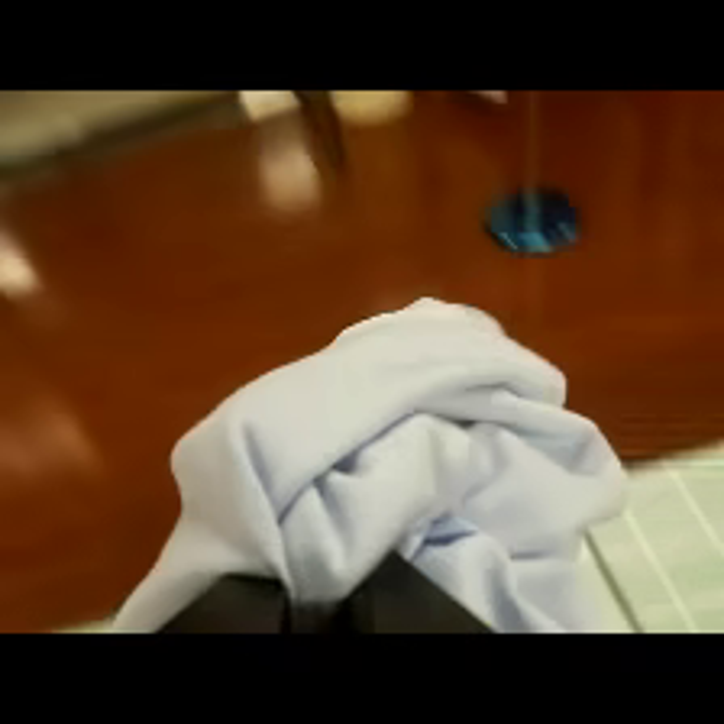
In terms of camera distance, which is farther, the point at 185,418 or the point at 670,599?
the point at 185,418

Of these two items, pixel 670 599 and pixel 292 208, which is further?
pixel 292 208

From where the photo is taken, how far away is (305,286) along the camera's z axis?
2.707 feet

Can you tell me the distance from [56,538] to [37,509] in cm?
4.2

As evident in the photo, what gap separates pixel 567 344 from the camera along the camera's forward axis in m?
0.701

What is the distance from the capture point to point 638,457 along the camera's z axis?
60.4cm

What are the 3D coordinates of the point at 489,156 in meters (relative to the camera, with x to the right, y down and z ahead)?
(0.221, -0.310, 0.933)

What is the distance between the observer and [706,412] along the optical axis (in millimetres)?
625

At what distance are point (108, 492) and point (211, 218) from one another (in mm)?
421

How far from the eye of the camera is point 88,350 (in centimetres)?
81.3

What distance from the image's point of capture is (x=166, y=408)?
73.5 centimetres

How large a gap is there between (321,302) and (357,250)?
3.66 inches

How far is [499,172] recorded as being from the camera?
35.70 inches

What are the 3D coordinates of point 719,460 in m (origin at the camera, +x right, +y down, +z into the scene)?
(0.322, 0.046, 0.592)

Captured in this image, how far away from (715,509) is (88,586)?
49.7 centimetres

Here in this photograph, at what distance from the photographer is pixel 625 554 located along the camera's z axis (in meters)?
0.548

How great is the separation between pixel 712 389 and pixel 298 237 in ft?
1.559

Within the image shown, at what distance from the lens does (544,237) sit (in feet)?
2.659

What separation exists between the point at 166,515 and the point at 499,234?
47.8 cm

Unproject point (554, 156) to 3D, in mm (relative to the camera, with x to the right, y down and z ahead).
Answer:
(295, -302, 910)

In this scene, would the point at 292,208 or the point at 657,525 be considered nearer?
the point at 657,525
